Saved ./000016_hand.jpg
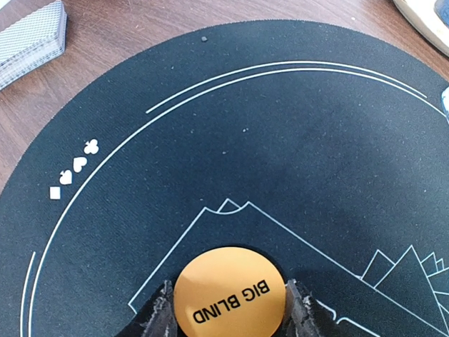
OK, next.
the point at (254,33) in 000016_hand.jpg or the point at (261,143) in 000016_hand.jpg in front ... the point at (261,143) in 000016_hand.jpg
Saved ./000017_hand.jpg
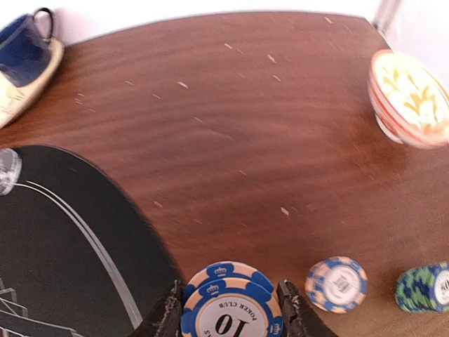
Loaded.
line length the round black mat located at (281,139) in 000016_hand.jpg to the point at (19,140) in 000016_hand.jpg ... 16 cm
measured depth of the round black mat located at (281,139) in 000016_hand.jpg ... 12 cm
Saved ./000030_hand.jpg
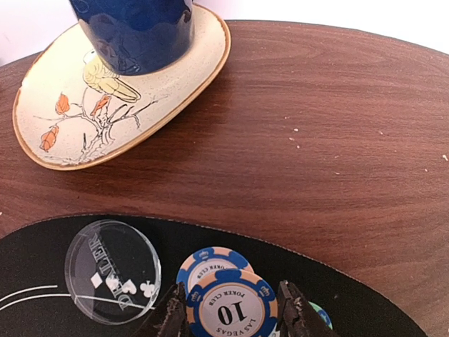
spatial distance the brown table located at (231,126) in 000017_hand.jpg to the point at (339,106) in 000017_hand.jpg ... 12 cm
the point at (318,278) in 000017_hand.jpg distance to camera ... 15 cm
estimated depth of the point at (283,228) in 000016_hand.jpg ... 11 cm
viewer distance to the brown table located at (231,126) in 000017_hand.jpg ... 23 cm
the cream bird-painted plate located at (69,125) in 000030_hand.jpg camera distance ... 16 cm
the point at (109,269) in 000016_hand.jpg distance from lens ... 10 cm
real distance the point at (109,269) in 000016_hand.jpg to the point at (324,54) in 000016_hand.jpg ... 18 cm
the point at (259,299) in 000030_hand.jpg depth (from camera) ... 9 cm
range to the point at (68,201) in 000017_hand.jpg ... 19 cm
